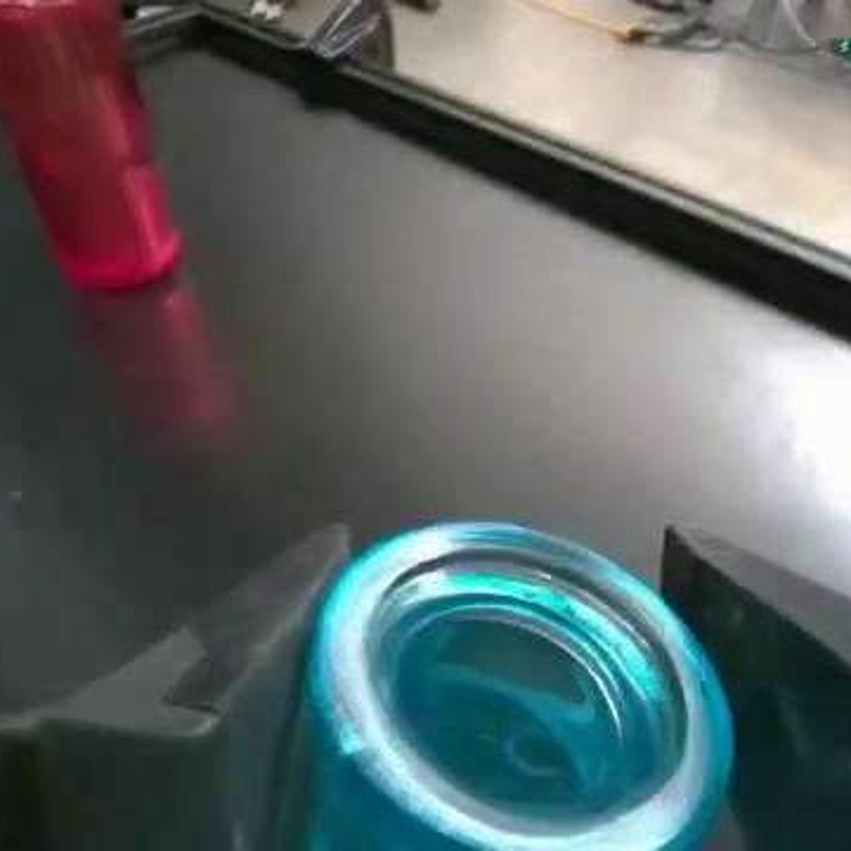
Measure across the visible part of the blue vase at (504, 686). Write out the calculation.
True span ≈ 4.3 cm
Opposite edges: (308, 686), (719, 686)
Span in pixels = 719 - 308 = 411 px
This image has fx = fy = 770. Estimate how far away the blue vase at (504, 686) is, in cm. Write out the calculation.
Depth = focal length × true span / span in pixels = 770 × 4.3 / 411 = 8.1 cm
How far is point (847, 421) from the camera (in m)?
0.295
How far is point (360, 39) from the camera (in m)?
0.477
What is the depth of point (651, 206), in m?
0.373
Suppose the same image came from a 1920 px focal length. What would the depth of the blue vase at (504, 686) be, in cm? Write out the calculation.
Depth = focal length × true span / span in pixels = 1920 × 4.3 / 411 = 20.1 cm
